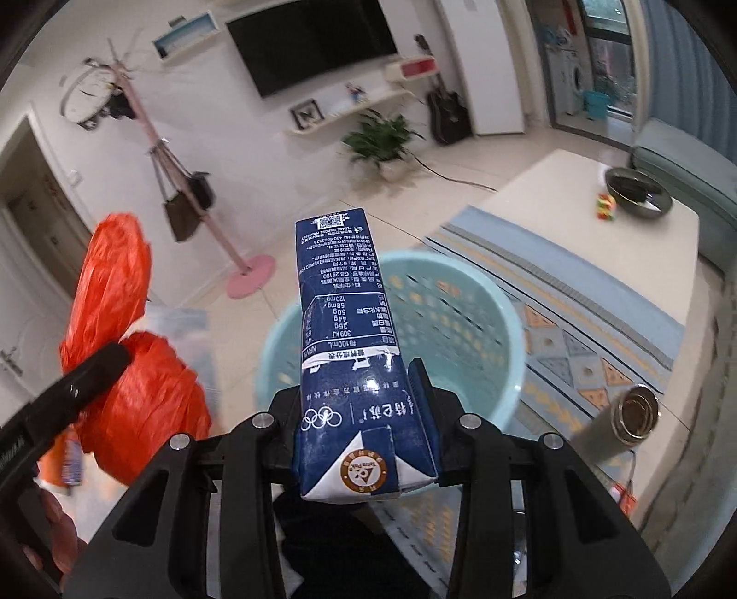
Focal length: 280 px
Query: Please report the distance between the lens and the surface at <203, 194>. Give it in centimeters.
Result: Close to 125.9 cm.
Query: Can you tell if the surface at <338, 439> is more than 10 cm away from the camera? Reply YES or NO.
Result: NO.
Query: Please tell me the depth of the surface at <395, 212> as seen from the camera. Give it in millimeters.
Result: The camera is 1622 mm from the surface at <395, 212>.
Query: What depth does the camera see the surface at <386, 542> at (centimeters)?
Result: Around 33.5 cm.
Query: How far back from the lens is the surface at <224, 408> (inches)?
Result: Roughly 42.9 in from the viewpoint.
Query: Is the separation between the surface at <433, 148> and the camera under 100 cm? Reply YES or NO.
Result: NO.
